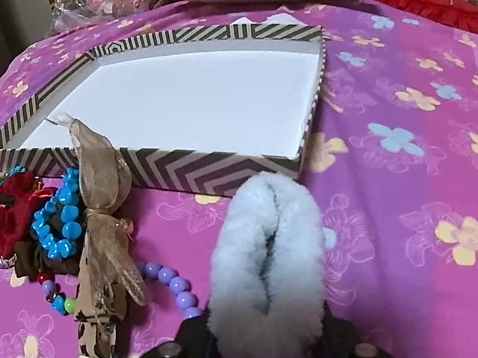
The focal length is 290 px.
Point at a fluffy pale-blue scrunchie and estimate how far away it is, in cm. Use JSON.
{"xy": [272, 271], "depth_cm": 9.4}
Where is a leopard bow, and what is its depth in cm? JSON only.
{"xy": [102, 304], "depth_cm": 10.4}
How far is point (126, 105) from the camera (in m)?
0.251
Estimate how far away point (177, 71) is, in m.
0.282
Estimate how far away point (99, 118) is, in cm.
24.4
